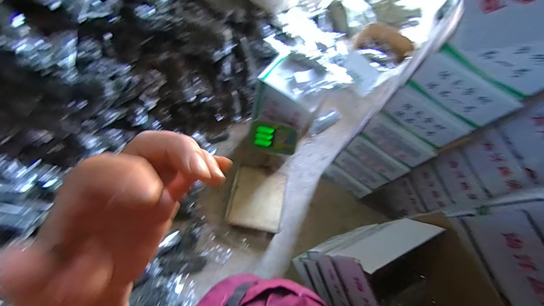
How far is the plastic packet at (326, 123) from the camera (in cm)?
165.2
